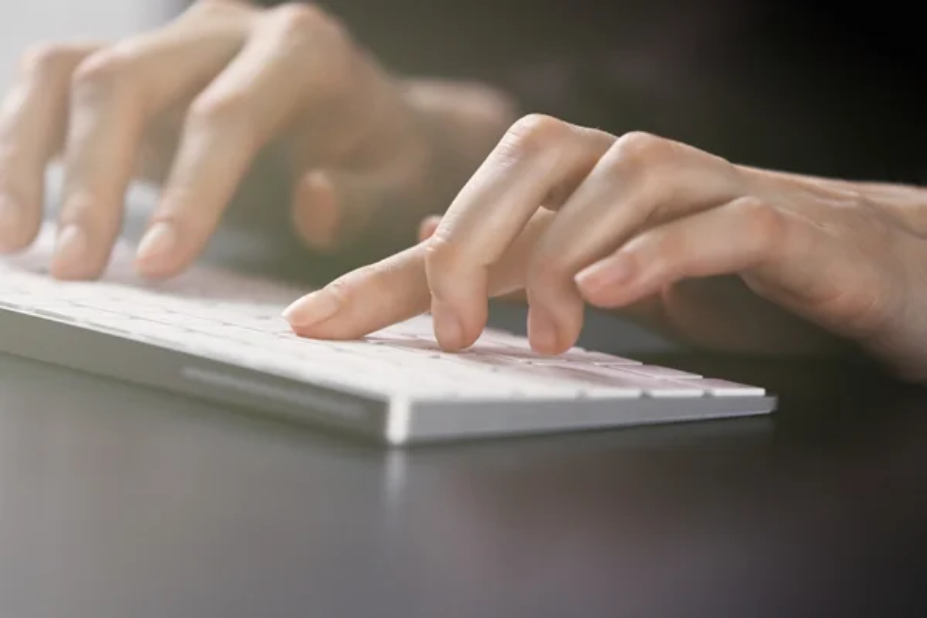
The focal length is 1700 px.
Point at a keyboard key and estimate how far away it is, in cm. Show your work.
Pixel: (725, 388)
Edge pixels: (669, 380), (765, 393)
Apparent span = √((765 − 669)² + (393 − 380)²) = 97 px
Real span ≈ 1.6 cm
Depth = focal length × real span / apparent span = 1700 × 1.6 / 97 = 28.0 cm
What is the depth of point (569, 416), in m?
0.253
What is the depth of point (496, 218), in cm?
29.2
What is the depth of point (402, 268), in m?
0.306
